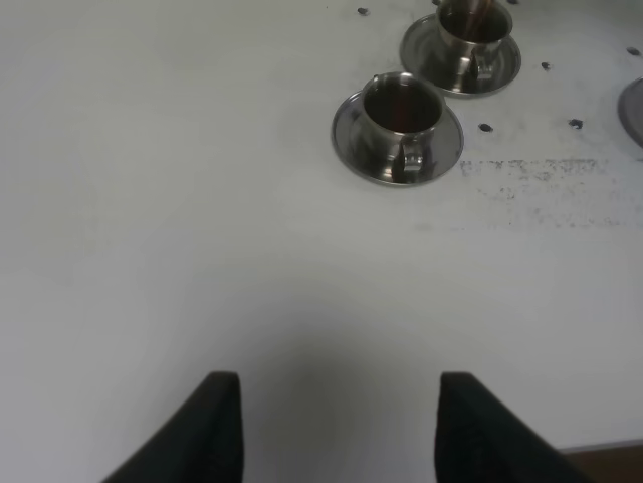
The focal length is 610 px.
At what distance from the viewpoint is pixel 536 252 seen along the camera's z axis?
0.41 m

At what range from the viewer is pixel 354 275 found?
0.40 metres

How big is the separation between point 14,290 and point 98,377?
0.08 m

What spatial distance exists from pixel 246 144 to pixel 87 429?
8.66 inches

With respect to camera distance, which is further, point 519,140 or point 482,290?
point 519,140

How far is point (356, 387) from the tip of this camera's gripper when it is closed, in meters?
0.24

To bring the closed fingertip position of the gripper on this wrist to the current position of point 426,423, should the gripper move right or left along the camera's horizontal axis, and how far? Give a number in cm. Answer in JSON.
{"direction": "right", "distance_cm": 5.4}

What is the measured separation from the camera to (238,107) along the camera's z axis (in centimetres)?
46.9

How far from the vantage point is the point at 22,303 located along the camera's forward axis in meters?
0.38

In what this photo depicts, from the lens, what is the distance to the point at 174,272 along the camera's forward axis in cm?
39.2

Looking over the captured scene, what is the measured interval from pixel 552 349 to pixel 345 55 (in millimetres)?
283

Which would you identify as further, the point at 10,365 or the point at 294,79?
the point at 294,79

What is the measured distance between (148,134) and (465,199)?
0.774 feet

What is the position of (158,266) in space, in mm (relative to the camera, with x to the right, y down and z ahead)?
(-109, 13, 394)

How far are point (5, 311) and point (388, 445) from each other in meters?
0.24

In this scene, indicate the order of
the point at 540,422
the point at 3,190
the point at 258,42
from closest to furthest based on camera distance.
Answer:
1. the point at 540,422
2. the point at 3,190
3. the point at 258,42

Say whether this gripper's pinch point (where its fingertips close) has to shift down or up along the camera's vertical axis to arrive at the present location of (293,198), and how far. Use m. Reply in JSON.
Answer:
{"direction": "up", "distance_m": 0.063}

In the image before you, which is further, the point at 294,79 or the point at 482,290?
the point at 294,79

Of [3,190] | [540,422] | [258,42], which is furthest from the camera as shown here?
[258,42]

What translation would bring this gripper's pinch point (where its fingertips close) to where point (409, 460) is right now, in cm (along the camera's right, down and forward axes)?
(4.2, 8.9, 21.6)

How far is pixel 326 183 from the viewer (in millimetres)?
436

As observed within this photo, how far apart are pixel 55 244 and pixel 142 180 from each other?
0.07 metres

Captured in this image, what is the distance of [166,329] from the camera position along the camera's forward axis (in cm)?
37.1

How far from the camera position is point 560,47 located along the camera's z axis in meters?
0.52

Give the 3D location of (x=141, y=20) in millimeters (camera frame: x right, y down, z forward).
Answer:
(-155, -187, 513)

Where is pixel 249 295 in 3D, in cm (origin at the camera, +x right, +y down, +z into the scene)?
(-4.9, 3.2, 38.6)

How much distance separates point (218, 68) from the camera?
1.601 ft
